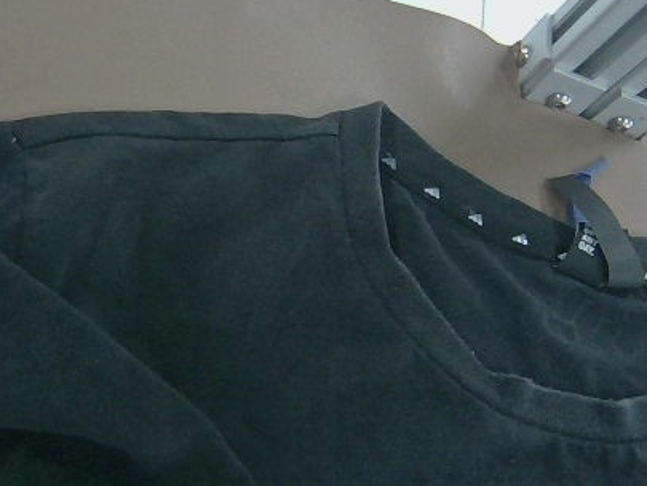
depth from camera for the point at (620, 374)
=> 29.5 cm.
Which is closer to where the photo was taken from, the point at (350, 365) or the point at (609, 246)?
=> The point at (350, 365).
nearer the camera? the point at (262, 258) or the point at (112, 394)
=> The point at (112, 394).
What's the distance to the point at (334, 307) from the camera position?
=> 26.0 cm.
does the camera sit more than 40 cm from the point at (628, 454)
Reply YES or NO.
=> NO.
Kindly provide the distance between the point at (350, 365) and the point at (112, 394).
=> 8.6 cm.
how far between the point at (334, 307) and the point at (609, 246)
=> 12.2 cm.
